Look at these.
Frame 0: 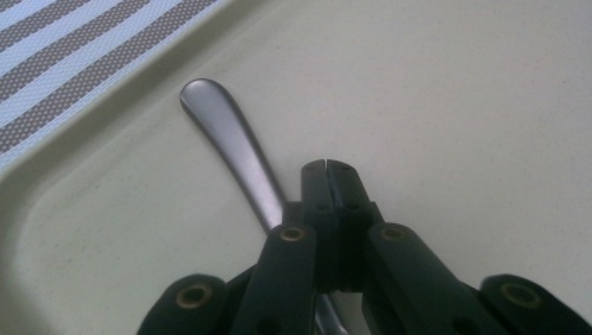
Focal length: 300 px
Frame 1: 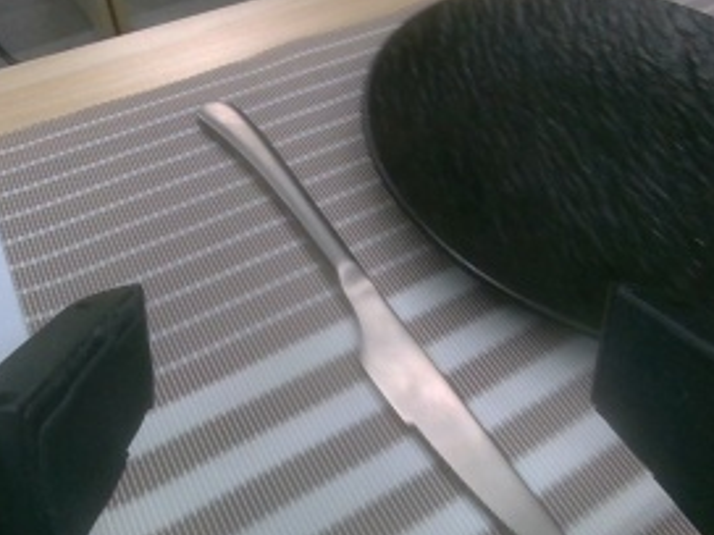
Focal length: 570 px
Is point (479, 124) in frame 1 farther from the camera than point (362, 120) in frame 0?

Yes.

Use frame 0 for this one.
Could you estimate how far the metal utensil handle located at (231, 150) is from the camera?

5 in.

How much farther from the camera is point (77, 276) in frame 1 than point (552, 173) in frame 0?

3 in.

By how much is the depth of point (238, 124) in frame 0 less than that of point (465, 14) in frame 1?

6 in.

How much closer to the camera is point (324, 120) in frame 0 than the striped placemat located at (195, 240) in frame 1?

3 in.

